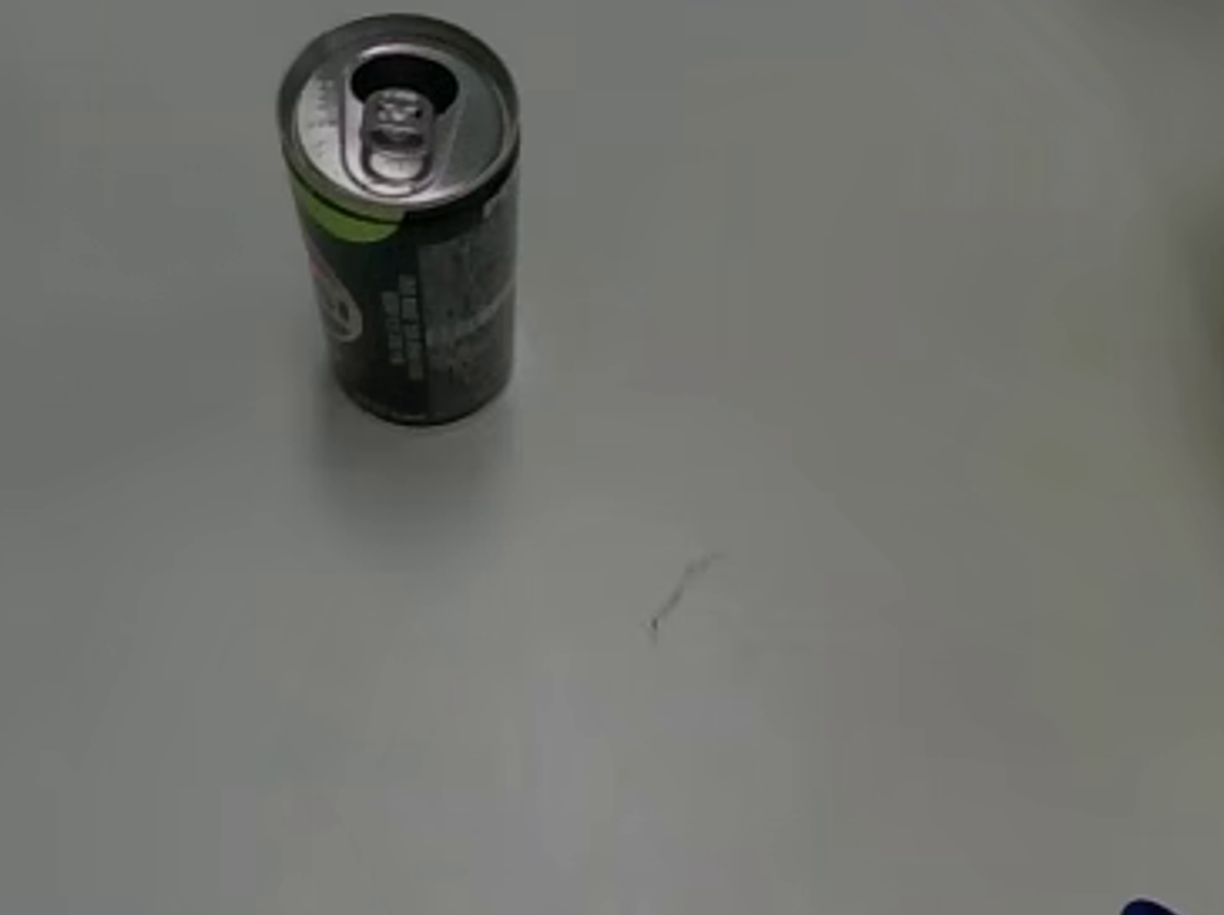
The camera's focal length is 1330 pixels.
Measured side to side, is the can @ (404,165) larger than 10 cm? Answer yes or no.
no
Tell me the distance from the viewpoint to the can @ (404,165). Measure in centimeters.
Somewhere near 27.0 cm.
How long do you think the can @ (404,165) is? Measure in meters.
Probably 0.101 m.
